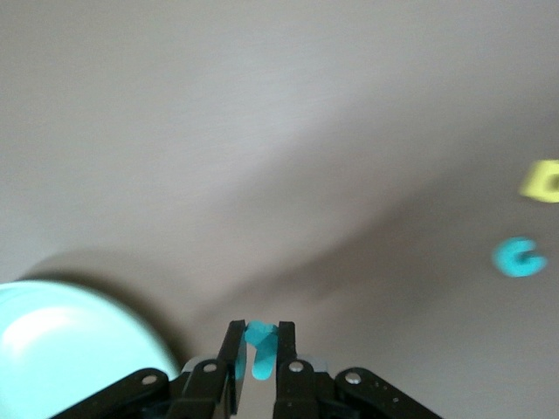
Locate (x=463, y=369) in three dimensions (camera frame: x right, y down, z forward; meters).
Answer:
(0.132, 0.114, 0.244)

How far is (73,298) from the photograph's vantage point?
0.242m

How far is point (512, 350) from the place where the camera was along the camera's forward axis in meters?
0.238

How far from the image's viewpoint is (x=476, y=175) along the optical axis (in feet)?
0.709

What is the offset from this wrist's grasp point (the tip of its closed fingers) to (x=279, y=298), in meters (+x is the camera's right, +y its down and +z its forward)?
(0.008, -0.001, 0.078)

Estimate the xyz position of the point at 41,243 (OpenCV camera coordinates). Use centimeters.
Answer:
(-17.7, 2.2, 24.7)

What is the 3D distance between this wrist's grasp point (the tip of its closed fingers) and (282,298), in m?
0.079

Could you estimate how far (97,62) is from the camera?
0.716 ft

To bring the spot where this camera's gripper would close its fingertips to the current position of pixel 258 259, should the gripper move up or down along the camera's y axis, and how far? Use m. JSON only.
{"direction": "up", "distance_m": 0.030}

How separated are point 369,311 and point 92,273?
205 mm

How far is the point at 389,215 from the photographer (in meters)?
0.225

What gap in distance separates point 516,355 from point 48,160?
358 mm

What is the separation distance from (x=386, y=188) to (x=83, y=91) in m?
0.211

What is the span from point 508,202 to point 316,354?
0.169 m

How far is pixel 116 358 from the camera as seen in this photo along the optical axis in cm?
25.5

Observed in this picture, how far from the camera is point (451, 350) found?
242mm

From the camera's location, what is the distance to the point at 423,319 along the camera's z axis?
23.8cm

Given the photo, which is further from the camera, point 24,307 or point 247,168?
point 24,307

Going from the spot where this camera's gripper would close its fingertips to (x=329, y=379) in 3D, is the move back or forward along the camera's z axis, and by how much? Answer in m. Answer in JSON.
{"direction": "back", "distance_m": 0.046}

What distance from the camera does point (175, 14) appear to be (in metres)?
0.209

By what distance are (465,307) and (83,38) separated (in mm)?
312

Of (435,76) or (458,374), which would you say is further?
(458,374)

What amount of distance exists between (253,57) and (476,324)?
236mm

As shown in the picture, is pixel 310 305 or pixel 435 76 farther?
pixel 310 305

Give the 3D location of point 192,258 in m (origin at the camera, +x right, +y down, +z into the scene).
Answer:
(-0.064, 0.032, 0.241)
